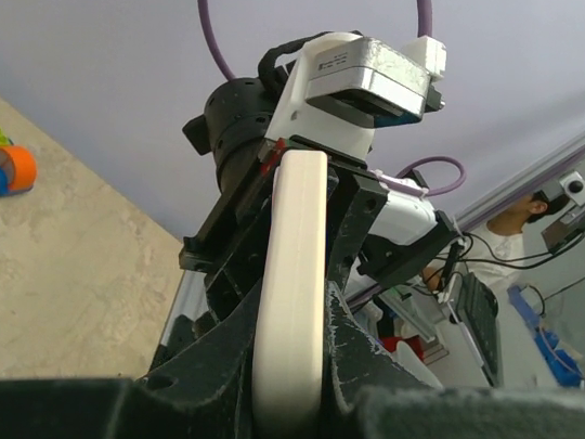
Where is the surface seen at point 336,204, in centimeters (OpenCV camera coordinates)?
(2.2, -0.8, 22.8)

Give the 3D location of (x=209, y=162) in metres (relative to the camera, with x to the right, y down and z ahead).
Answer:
(-0.148, -0.104, 0.847)

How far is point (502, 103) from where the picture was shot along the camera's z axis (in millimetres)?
764

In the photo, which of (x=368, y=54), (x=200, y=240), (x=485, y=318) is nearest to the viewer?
(x=368, y=54)

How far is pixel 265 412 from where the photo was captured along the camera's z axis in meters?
0.079

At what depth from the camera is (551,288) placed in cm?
283.3

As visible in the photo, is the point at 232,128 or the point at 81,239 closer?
the point at 232,128

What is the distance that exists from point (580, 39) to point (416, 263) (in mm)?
488

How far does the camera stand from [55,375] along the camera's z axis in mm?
574

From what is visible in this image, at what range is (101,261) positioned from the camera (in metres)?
0.729

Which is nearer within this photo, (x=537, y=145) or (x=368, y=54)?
(x=368, y=54)

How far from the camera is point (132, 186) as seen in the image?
874 millimetres

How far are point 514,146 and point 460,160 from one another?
9.5cm

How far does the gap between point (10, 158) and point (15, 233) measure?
10.0 centimetres

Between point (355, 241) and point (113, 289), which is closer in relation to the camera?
point (355, 241)

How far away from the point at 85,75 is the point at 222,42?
23.3 centimetres

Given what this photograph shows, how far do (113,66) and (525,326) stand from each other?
2749 mm

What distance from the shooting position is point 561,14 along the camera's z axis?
0.688 metres

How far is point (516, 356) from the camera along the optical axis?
2.684m

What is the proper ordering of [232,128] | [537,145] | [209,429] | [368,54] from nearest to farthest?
1. [209,429]
2. [368,54]
3. [232,128]
4. [537,145]

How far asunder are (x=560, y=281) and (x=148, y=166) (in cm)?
279.1

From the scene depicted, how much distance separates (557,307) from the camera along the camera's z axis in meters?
2.868

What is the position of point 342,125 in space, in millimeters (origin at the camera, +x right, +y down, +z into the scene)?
(25, -46, 227)
